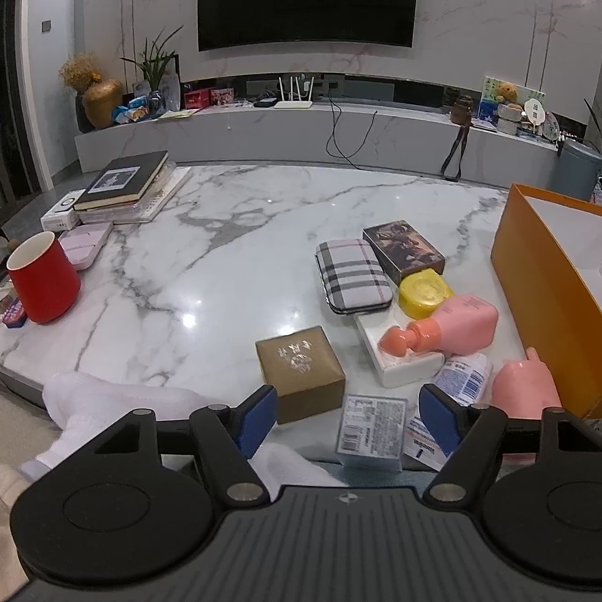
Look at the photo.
Operator: How far back from the lens is the pink pump bottle @ (452, 324)? Use a full sentence.
Robot: The depth of the pink pump bottle @ (452, 324) is 27.3 cm.
Operator: How far back from the lens is the lilac case @ (84, 243)? Use a full sentence.
Robot: The depth of the lilac case @ (84, 243) is 42.7 cm.
Operator: How far back from the lens is the marble table @ (229, 260)? Use a full sentence.
Robot: The depth of the marble table @ (229, 260) is 42.6 cm.
Operator: How far back from the lens is the yellow container @ (424, 289)? Use a full sentence.
Robot: The depth of the yellow container @ (424, 289) is 32.0 cm.
Operator: How far back from the lens is the brown gift box @ (299, 373)? Use a full sentence.
Robot: The depth of the brown gift box @ (299, 373) is 25.3 cm.
Operator: How far back from the lens is the plaid case @ (353, 276)? Use a full sentence.
Robot: The depth of the plaid case @ (353, 276) is 33.1 cm.
Operator: The plaid case @ (353, 276) less wide than 10 cm? Answer yes or no.
Robot: yes
Operator: What depth does the camera see the dark picture box @ (404, 247) at? Use a full sentence.
Robot: Measured from the camera, the dark picture box @ (404, 247) is 36.2 cm away.
